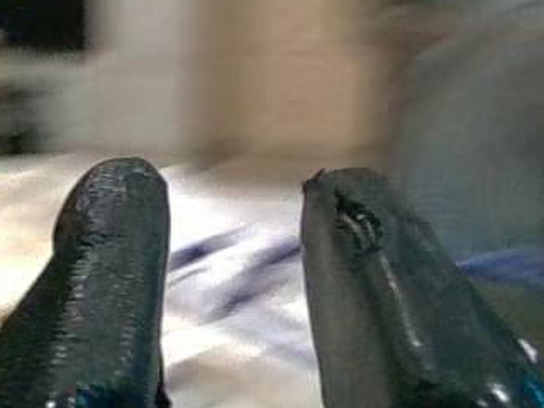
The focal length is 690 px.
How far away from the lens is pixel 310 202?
3.77 inches

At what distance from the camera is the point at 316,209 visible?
92 mm

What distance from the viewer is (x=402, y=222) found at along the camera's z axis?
0.266 feet

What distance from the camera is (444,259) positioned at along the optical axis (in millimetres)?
77

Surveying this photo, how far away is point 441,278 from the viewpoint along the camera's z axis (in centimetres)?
7.4

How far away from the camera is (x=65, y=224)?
0.078 metres

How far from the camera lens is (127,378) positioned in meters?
0.059

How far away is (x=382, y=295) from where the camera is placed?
0.071m
